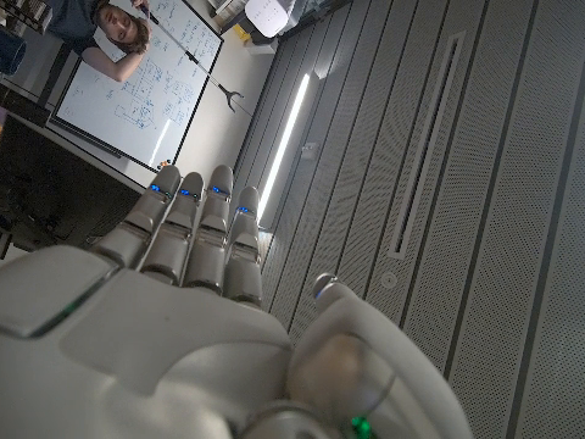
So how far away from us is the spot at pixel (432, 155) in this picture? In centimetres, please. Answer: About 150.9 cm
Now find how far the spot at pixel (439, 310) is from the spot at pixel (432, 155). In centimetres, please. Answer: About 71.6 cm
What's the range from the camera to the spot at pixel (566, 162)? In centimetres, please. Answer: About 118.1 cm
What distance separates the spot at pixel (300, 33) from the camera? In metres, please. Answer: About 2.796 m
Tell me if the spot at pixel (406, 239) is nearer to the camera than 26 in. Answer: No
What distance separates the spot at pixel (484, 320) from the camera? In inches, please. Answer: About 45.1 in
